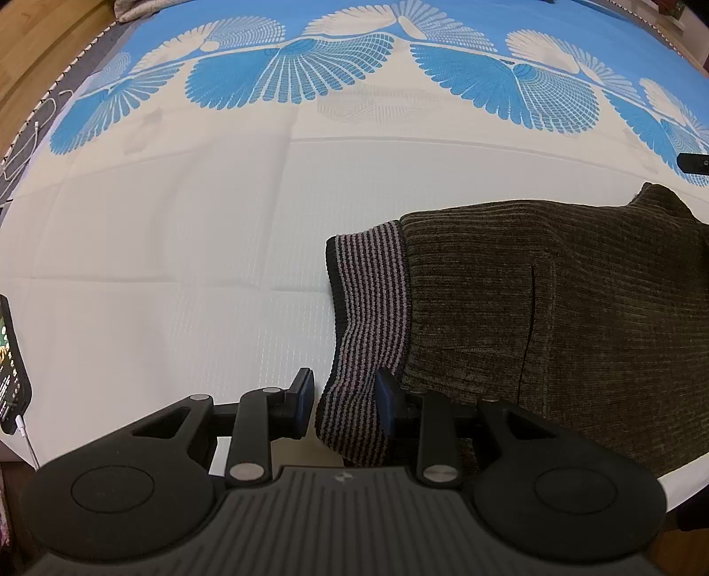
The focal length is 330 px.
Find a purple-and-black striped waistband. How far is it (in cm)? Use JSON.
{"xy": [370, 310], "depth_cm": 17.5}
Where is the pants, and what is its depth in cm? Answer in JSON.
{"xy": [553, 310], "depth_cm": 16.9}
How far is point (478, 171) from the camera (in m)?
0.253
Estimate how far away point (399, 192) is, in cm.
24.8
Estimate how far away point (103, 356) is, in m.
0.214
